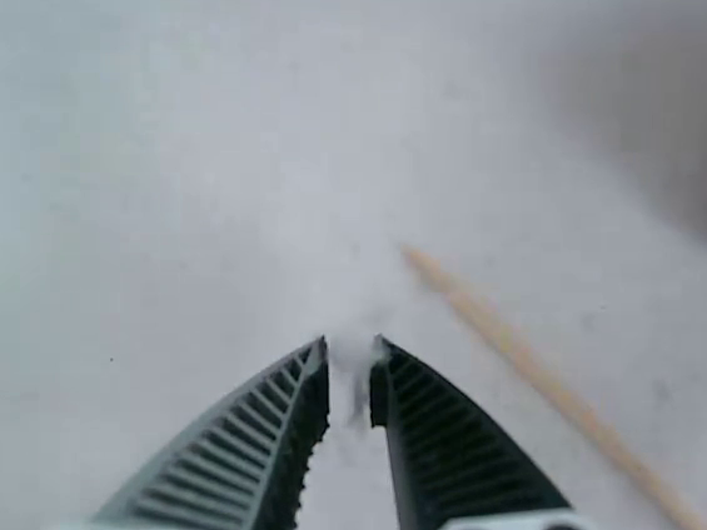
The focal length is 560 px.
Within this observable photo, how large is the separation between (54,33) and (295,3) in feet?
0.309

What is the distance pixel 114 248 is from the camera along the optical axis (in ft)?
0.660

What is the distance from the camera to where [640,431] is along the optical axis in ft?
0.583

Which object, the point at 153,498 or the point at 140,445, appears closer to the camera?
the point at 153,498

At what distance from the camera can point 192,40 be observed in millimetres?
213

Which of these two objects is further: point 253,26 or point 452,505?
point 253,26

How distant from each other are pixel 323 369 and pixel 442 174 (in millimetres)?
98

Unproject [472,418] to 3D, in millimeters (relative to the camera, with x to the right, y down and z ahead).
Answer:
(22, 28, 105)

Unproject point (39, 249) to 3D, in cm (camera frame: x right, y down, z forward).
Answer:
(-11.2, -0.6, 20.3)

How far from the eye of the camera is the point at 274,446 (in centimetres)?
9.5

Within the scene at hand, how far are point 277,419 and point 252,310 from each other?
3.69 inches

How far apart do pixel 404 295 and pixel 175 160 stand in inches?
3.78

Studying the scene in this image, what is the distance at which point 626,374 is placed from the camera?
181 millimetres

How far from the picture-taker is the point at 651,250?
0.187 meters

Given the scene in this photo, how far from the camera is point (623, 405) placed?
0.179 meters

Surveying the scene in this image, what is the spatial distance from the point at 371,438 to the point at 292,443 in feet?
0.289

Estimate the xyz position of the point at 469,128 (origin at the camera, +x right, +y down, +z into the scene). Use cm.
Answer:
(4.1, -4.9, 19.9)

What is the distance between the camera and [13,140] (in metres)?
0.211

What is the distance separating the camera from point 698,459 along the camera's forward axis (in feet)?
0.575

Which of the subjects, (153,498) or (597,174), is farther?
(597,174)

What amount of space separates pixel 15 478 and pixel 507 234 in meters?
0.182
